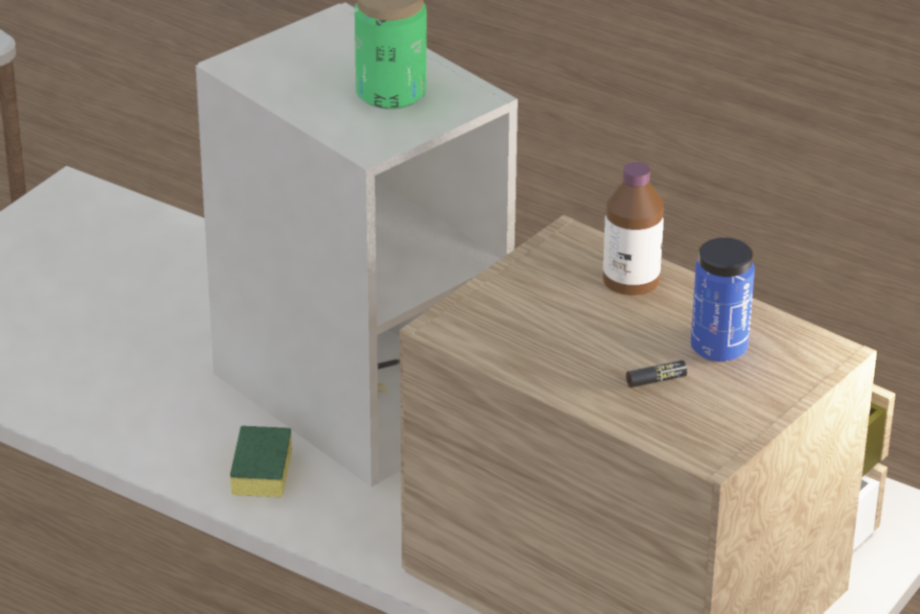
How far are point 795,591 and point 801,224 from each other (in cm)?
194.6

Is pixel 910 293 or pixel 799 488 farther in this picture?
pixel 910 293

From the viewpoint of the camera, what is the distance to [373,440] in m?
3.308

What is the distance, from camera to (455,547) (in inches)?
123.31

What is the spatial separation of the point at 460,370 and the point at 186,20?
2704mm

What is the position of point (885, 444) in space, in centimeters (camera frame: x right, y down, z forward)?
(49.8, 16.1, 318.2)

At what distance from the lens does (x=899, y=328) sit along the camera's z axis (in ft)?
15.356

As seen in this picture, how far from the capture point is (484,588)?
123.33 inches

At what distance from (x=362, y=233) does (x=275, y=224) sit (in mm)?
176

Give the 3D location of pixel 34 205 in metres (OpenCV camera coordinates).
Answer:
(-0.602, -0.143, 3.858)

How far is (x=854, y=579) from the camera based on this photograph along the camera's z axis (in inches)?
126.37

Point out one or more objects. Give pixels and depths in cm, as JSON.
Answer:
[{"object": "sponge", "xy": [261, 461], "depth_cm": 333.1}, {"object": "battery", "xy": [656, 373], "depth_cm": 293.5}]

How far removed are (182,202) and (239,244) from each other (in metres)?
1.654

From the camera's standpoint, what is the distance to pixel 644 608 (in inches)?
116.77

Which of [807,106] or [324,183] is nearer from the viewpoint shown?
[324,183]

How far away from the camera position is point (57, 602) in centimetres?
409.1

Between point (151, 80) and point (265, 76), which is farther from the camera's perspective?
point (151, 80)

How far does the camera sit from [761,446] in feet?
9.370
